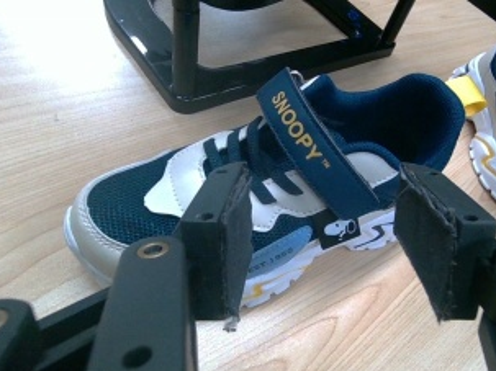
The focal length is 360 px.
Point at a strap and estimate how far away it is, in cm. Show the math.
Position in the image: (336, 182)
Edge pixels: (267, 83), (359, 214)
Span in pixels = √((359 - 267)² + (214 - 83)²) = 160 px
Physical span ≈ 7.7 cm
Depth = focal length · physical span / span in pixels = 360 · 7.7 / 160 = 17.3 cm
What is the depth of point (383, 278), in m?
0.233
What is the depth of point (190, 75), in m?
0.250
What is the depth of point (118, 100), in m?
0.256
